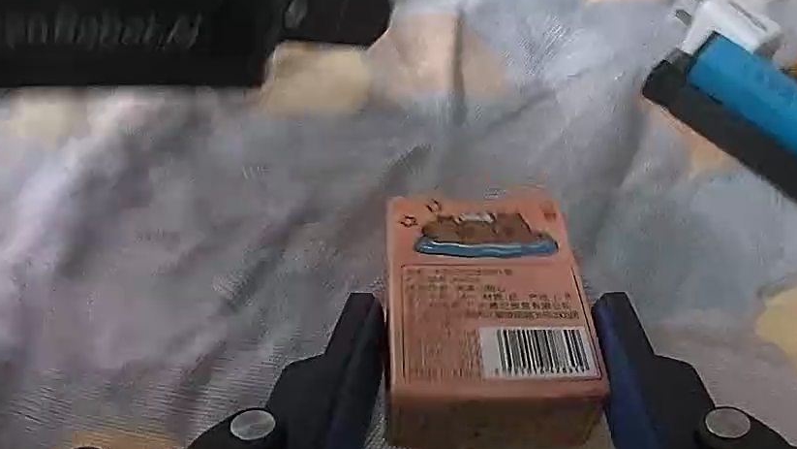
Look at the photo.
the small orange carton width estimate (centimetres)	3.8
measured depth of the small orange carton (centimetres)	10.4
